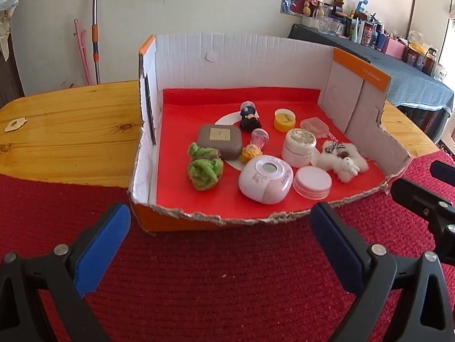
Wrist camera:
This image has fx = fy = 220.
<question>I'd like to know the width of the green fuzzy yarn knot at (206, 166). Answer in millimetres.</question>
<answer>31</answer>
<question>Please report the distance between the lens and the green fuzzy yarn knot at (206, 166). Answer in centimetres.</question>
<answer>18.0</answer>
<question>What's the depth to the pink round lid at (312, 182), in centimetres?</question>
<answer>19.1</answer>
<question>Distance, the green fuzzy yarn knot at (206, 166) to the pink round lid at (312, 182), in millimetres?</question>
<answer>102</answer>
